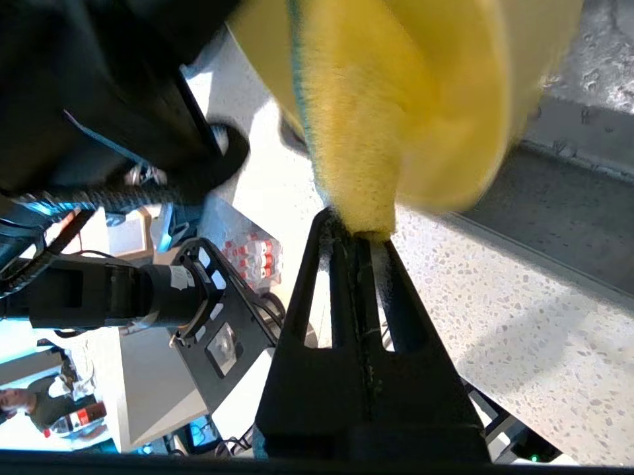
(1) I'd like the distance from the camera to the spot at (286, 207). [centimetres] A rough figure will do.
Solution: 41 centimetres
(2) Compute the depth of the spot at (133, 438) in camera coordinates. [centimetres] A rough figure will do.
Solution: 160 centimetres
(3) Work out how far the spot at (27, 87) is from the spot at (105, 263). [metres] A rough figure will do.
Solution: 0.36 metres
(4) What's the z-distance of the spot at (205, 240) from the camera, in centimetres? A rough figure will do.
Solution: 62 centimetres
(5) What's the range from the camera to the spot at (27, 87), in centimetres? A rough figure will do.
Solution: 15 centimetres
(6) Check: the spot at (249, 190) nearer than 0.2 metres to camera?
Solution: No
